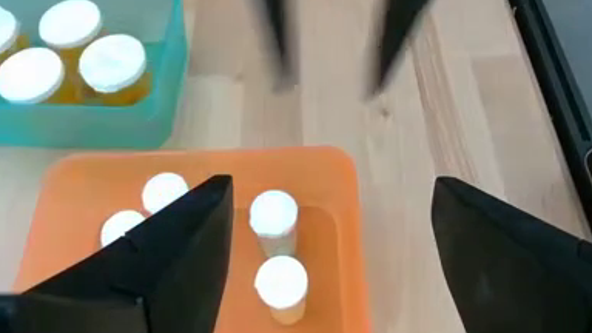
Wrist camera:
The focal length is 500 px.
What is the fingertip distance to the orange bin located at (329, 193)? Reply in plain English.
Right now, the orange bin located at (329, 193) is 22cm from the gripper tips.
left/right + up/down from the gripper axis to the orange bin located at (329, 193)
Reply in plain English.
The alignment correction needed for the orange bin located at (329, 193) in the end effector's frame is 2cm right and 10cm down.
